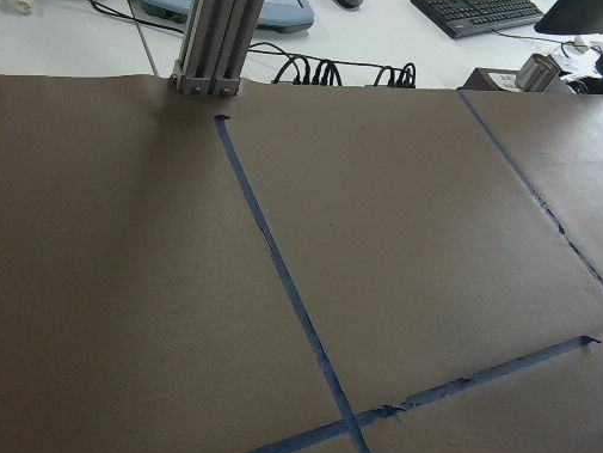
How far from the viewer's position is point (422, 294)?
54.2 centimetres

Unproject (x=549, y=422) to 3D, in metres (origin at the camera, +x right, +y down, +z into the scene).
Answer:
(0.225, 0.178, 0.497)

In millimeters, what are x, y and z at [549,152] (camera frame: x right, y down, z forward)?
(368, -110, 811)

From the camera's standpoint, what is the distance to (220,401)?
0.408 metres

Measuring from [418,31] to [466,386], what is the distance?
0.852m

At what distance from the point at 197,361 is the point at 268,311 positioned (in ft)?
0.248

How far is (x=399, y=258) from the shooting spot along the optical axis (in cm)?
56.3

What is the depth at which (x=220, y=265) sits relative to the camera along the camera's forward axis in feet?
1.579

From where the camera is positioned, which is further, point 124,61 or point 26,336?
point 124,61

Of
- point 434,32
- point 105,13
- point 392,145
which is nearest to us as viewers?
point 392,145

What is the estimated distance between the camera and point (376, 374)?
0.466 metres

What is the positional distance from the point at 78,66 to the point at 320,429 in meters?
0.559

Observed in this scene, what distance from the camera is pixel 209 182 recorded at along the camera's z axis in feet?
1.762

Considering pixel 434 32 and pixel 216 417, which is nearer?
pixel 216 417

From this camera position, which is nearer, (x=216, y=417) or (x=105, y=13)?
(x=216, y=417)

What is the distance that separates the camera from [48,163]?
487 millimetres

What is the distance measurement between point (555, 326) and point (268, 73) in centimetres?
54.1

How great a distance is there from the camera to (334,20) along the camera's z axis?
1040 mm

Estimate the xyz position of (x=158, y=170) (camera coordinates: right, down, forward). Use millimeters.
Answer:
(-134, -53, 524)

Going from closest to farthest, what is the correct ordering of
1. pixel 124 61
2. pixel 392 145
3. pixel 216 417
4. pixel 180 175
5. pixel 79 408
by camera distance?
pixel 79 408 < pixel 216 417 < pixel 180 175 < pixel 392 145 < pixel 124 61

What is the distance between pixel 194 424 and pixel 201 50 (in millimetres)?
358

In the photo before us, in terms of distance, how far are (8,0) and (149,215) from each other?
0.471 m

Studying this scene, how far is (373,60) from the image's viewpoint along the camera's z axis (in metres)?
0.997
